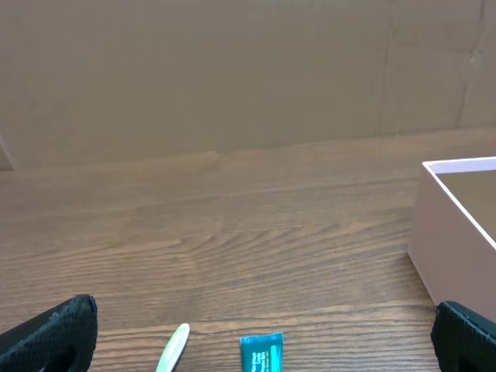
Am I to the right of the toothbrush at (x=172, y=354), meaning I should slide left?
yes
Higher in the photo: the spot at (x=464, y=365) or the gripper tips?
the gripper tips
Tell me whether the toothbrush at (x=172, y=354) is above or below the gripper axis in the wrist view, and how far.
15.7 cm down
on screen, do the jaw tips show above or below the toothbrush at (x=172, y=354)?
above
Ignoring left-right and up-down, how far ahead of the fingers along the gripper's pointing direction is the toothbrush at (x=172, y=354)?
11.0 cm
